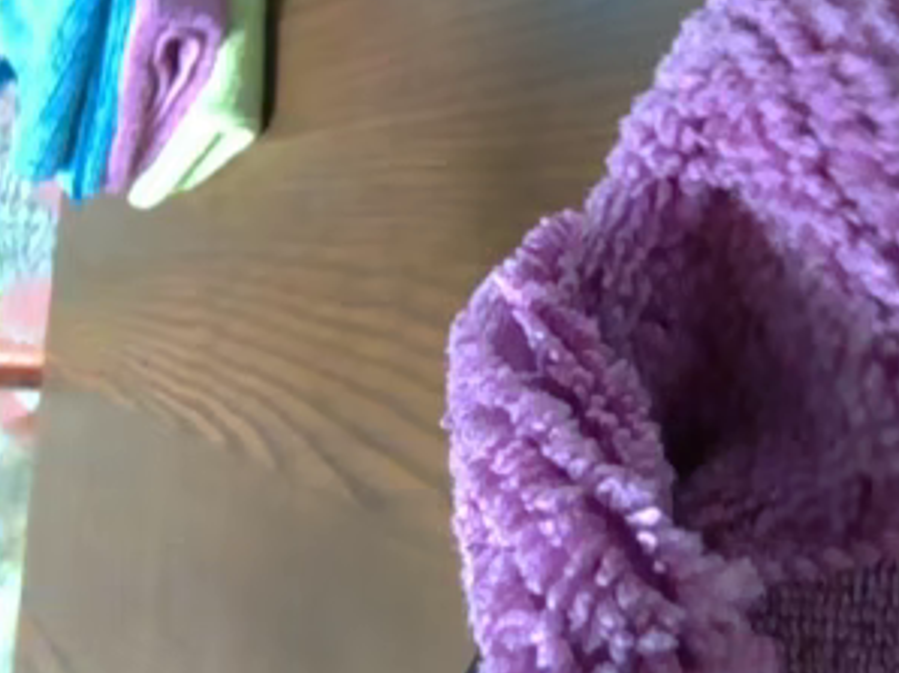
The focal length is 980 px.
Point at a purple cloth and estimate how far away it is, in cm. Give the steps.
Pixel: (176, 34)
Edge pixels: (134, 13), (224, 24)
Apparent span = sqrt((224 - 134)^2 + (24 - 13)^2) = 91 px
True span: about 3.7 cm
Distance from the camera = focal length * true span / apparent span = 980 * 3.7 / 91 = 39.8 cm
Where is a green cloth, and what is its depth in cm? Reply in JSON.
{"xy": [215, 128], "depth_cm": 44.8}
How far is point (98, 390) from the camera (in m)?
0.645
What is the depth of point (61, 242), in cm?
77.1
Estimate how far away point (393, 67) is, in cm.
35.4
